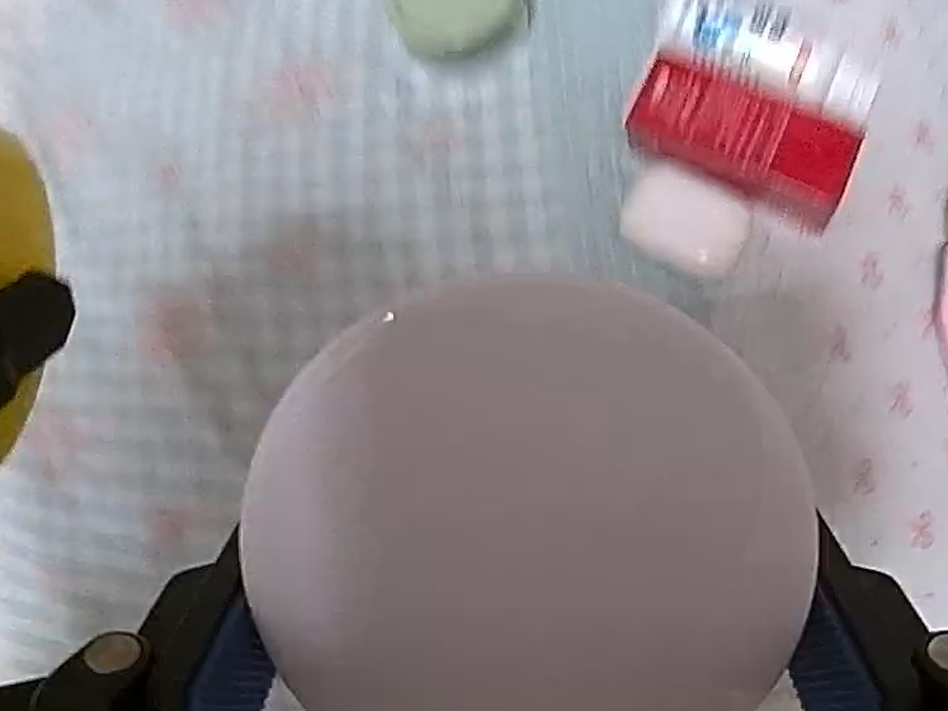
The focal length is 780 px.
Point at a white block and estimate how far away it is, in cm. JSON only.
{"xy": [685, 224], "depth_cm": 35.1}
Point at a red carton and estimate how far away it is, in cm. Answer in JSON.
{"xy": [749, 135], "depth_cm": 32.9}
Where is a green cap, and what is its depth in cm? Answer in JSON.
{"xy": [457, 1], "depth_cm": 39.8}
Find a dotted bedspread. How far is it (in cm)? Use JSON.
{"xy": [222, 141], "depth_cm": 40.9}
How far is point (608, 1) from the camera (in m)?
0.39
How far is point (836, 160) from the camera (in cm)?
32.0
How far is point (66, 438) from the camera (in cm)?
37.9
